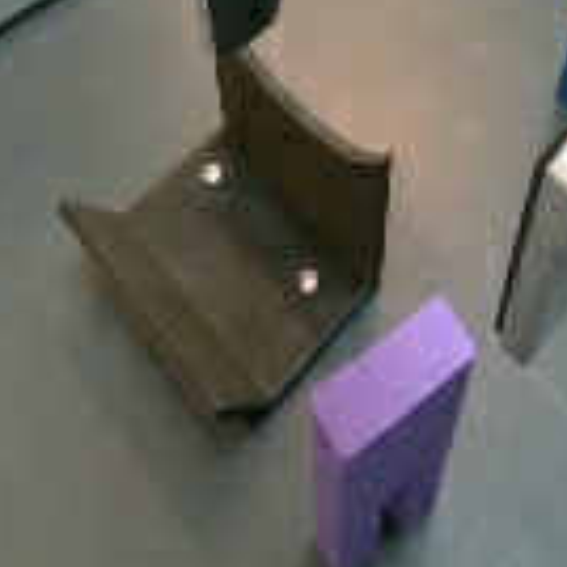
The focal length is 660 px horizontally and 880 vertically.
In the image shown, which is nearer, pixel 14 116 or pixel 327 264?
pixel 327 264

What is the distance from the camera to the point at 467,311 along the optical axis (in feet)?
1.088

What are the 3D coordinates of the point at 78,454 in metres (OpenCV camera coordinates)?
(-0.093, 0.059, 0.311)

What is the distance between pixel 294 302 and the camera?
332 millimetres

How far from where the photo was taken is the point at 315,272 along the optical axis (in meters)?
0.339

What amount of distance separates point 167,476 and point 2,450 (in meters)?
0.078

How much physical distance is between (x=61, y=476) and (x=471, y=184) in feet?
0.790

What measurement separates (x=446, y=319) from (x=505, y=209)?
0.166 metres

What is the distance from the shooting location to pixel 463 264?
0.344 meters

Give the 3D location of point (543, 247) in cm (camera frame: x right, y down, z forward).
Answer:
(4.7, -0.5, 11.5)

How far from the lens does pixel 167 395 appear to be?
32.1 cm

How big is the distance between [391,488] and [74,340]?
17.7 cm

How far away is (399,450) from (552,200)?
0.394 feet

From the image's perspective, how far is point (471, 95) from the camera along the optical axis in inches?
15.67

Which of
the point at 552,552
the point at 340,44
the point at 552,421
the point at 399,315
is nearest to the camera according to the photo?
the point at 552,552

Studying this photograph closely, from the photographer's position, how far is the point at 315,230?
350mm

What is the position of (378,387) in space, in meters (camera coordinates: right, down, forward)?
(0.030, 0.024, 0.205)

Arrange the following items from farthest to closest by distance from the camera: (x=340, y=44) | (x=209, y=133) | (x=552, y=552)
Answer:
1. (x=340, y=44)
2. (x=209, y=133)
3. (x=552, y=552)

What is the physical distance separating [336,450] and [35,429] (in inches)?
6.98

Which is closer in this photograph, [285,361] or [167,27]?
[285,361]

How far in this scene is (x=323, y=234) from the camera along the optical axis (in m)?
0.348

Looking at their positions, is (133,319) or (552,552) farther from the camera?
(133,319)

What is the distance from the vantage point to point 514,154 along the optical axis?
1.233 feet
